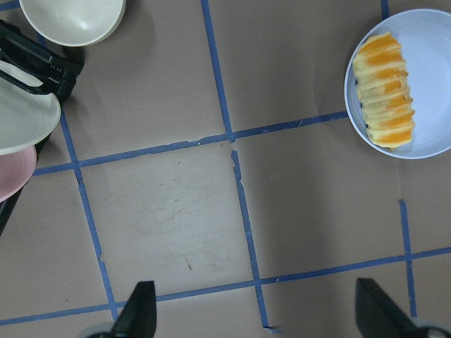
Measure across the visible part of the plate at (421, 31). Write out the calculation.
True span ≈ 19.1 cm
Edges: (397, 14), (397, 157)
Apparent span = 157 - 14 = 143 px
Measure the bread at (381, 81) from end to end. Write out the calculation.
True span ≈ 15.1 cm
Edges: (373, 36), (394, 148)
Apparent span = √((394 - 373)² + (148 - 36)²) = 114 px
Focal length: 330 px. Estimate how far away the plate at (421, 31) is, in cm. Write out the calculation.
Distance from the camera = focal length · true span / apparent span = 330 · 19.1 / 143 = 44.1 cm
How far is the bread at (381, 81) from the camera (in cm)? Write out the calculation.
Distance from the camera = focal length · true span / apparent span = 330 · 15.1 / 114 = 43.7 cm
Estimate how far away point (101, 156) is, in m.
0.50
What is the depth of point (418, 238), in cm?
51.0
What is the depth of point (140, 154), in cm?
49.5
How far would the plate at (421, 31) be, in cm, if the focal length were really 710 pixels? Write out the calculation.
Distance from the camera = focal length · true span / apparent span = 710 · 19.1 / 143 = 94.8 cm
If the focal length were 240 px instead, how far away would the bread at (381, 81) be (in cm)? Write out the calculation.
Distance from the camera = focal length · true span / apparent span = 240 · 15.1 / 114 = 31.8 cm
